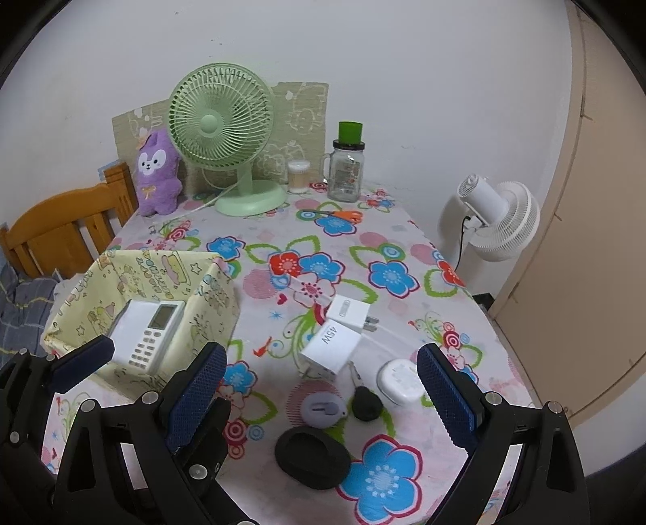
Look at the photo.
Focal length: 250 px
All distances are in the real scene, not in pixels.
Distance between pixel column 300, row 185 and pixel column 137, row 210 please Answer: approximately 475 mm
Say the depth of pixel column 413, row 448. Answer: approximately 189 mm
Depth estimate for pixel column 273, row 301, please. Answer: approximately 330 mm
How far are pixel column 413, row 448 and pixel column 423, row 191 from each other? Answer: approximately 746 mm
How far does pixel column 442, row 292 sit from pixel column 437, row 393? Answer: approximately 302 mm
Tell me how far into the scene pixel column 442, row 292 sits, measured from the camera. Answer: approximately 354 mm
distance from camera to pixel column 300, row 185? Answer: approximately 590 mm
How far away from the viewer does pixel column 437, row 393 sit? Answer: approximately 87 mm
